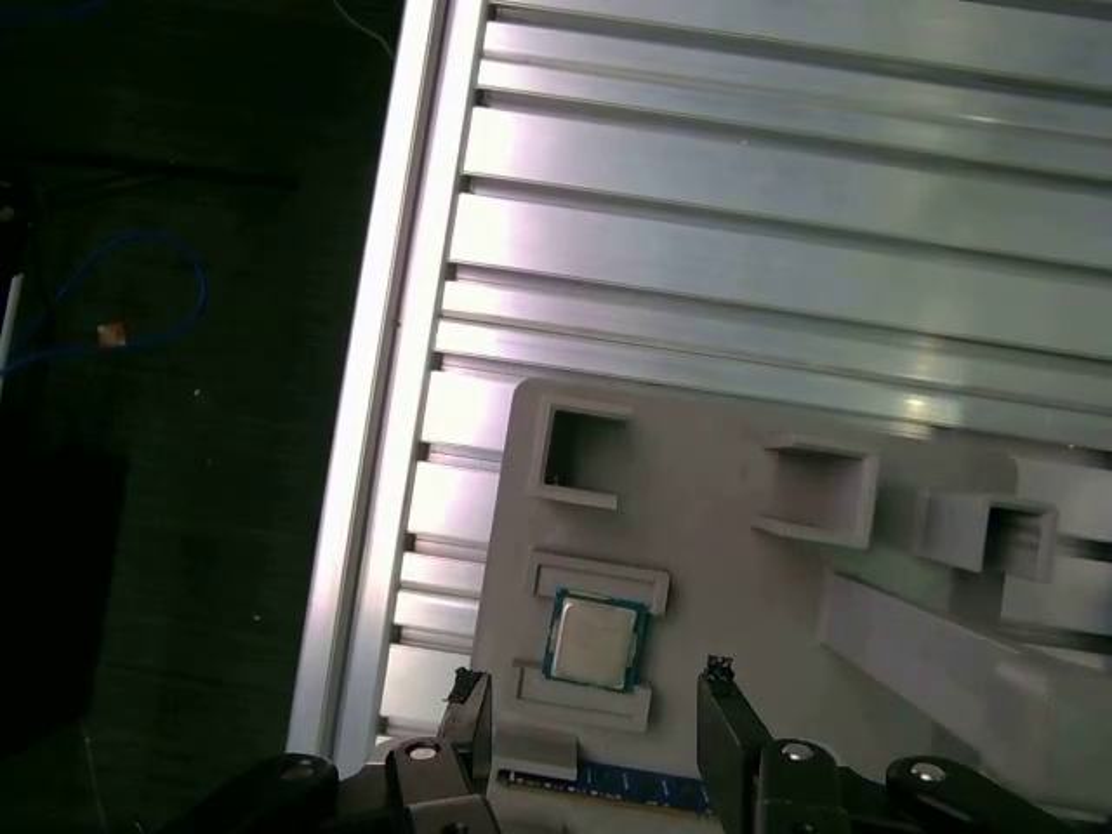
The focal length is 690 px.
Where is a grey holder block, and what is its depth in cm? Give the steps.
Pixel: (549, 572)
Endpoints: (527, 572), (668, 593)
Span in pixels = √((668 − 527)² + (593 − 572)²) = 143 px
Real span ≈ 5.8 cm
Distance = focal length × real span / span in pixels = 690 × 5.8 / 143 = 28.0 cm
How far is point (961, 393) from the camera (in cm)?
30.0
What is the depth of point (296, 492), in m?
1.16
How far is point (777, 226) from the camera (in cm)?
30.3
